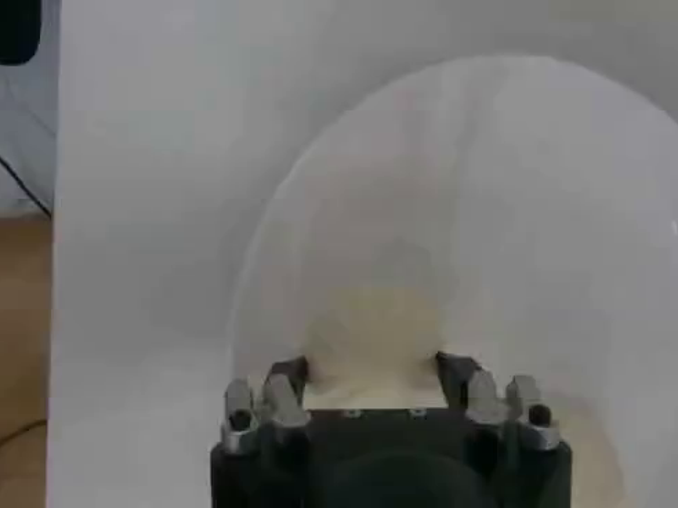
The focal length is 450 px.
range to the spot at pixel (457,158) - 24.0 centimeters.
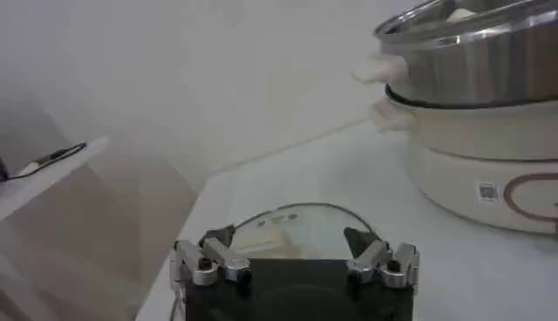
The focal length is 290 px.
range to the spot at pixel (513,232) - 29.5 centimeters.
